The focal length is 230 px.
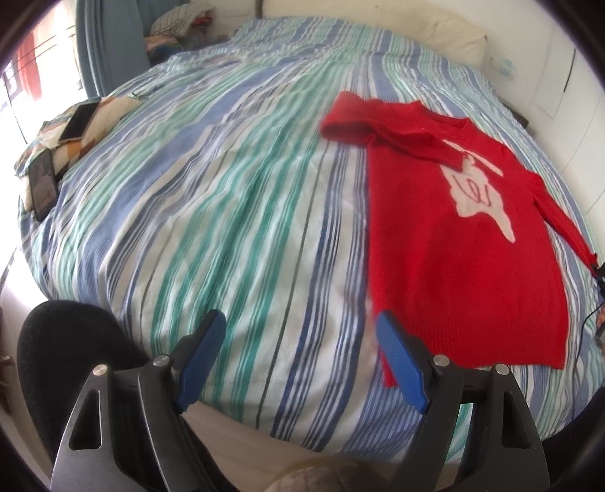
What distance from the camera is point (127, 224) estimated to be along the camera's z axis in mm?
192

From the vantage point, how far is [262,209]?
8.35 inches

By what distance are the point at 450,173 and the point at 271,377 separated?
1.093ft

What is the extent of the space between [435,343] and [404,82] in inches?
29.11

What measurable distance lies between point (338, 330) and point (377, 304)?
0.036 metres

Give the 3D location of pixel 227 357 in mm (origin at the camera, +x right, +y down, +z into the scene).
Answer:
(-51, 76, 149)

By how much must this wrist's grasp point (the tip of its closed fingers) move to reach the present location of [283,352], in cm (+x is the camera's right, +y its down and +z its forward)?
(-1.0, 3.6, 1.9)

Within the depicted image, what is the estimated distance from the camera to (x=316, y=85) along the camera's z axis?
41.0cm

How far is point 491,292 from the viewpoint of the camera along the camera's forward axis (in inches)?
6.55

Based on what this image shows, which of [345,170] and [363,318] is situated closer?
[363,318]

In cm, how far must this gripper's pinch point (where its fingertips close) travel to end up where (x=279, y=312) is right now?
3.7

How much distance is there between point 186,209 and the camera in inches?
8.19

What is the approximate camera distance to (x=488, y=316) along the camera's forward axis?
15.4 centimetres

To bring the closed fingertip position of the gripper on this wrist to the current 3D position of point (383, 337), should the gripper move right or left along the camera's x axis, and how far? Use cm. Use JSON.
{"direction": "right", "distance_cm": 4.3}

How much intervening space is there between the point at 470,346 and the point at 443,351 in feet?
0.104

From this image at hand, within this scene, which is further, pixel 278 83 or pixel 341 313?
pixel 278 83

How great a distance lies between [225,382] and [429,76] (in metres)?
1.263

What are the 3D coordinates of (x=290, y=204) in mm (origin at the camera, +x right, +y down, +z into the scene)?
(-8, -44, 216)

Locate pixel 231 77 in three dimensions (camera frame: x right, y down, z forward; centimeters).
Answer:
(-17.0, -44.1, 45.5)

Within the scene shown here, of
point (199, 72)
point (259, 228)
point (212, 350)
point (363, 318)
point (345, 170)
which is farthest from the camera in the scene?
point (199, 72)

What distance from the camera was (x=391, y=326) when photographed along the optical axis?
101 millimetres

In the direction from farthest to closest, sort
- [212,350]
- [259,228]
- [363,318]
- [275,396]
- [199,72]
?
[199,72] > [259,228] > [363,318] > [275,396] > [212,350]

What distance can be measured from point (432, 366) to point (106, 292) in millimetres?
244

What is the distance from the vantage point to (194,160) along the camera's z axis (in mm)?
254

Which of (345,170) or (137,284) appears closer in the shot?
(137,284)

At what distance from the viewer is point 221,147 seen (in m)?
0.268

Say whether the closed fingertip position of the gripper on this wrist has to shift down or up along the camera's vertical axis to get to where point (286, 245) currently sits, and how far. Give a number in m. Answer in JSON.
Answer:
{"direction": "up", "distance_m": 0.039}
